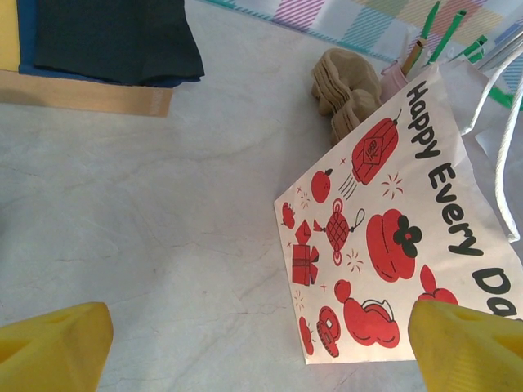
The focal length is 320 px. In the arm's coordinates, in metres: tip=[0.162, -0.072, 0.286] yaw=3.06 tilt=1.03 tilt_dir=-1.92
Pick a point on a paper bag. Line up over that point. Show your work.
Paper bag: pixel (392, 237)
Spot straight below the gripper: (144, 362)
Gap right in the picture: about 0.150 m
Gap up in the picture: about 0.080 m
Picture right, in the arm's axes = (cos(yaw), sin(yaw)) = (cos(3.06), sin(3.06)) = (-0.997, 0.082)
Picture up, in the arm's axes = (-sin(yaw), cos(yaw)) = (-0.082, -0.997)
Move = gap right * picture right + gap up * picture up = 0.150 * (-0.997, 0.082) + 0.080 * (-0.082, -0.997) = (-0.156, -0.067) m
New position = tip + move = (0.162, -0.072) + (-0.156, -0.067) = (0.006, -0.139) m
Distance to move = sqrt((-0.156)^2 + (-0.067)^2) = 0.170 m
Lined up already (within 0.02 m)? 0.170 >= 0.02, so no
